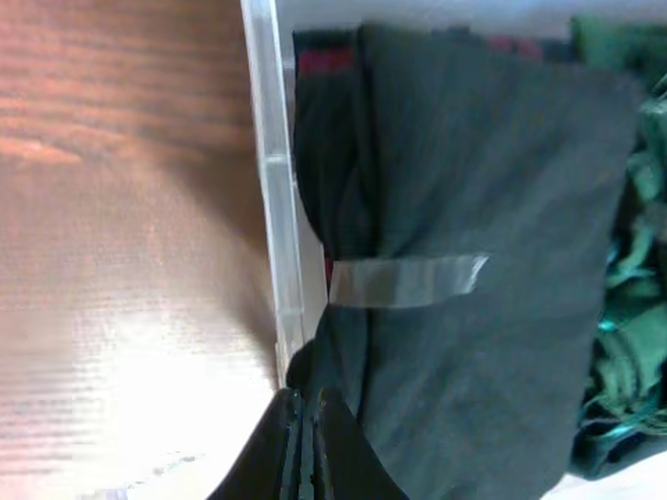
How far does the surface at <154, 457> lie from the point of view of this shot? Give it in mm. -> About 268 millimeters.
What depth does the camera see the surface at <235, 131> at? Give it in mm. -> About 270 millimeters.
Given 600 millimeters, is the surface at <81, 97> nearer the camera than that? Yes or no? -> Yes.
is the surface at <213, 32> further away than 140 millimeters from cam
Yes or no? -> Yes.
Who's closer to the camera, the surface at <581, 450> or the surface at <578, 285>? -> The surface at <578, 285>.
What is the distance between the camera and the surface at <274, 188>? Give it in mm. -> About 149 millimeters.
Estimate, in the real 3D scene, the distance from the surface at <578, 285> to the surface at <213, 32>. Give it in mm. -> About 233 millimeters.
